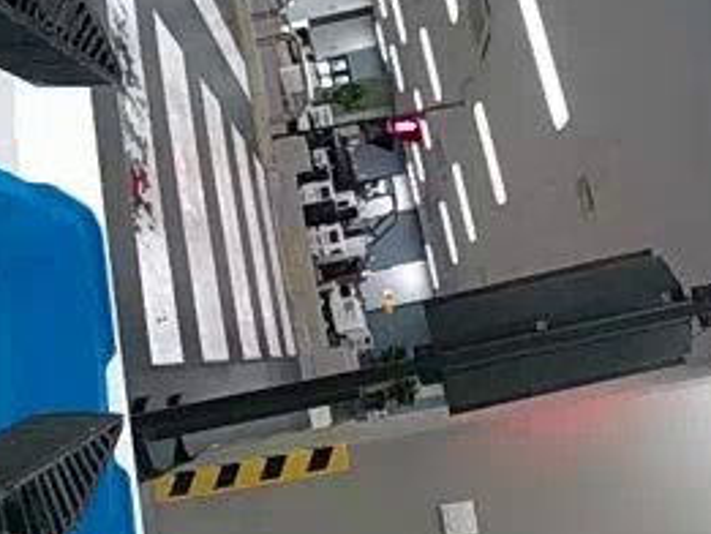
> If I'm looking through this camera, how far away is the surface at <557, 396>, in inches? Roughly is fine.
It's roughly 96 inches from the lens.
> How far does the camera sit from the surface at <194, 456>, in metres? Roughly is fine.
2.88 metres.
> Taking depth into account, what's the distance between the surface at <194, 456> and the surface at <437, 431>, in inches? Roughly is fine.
Straight line: 49 inches.
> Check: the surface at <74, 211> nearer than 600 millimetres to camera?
yes
